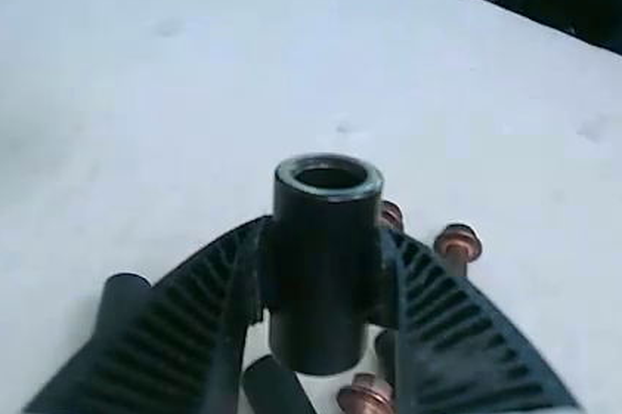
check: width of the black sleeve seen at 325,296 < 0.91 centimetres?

no

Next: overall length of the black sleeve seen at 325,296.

4.2 centimetres

